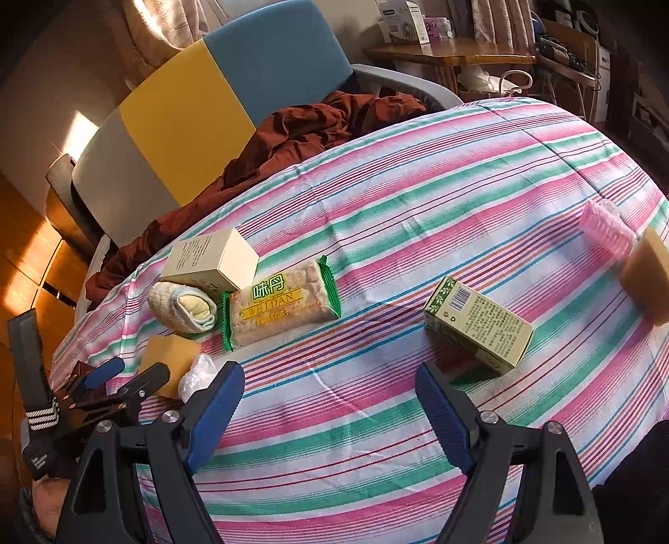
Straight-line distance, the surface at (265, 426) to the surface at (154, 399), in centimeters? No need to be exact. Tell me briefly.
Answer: 16 cm
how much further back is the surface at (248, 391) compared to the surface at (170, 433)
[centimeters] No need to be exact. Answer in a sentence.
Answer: Depth difference is 14 cm.
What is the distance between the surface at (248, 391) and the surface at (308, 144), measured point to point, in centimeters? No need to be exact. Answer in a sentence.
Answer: My estimate is 44 cm.
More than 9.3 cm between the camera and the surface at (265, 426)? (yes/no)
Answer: yes
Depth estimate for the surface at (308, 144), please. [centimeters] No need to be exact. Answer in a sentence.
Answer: It's 44 cm away.
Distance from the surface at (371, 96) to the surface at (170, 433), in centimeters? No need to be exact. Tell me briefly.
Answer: About 64 cm apart.
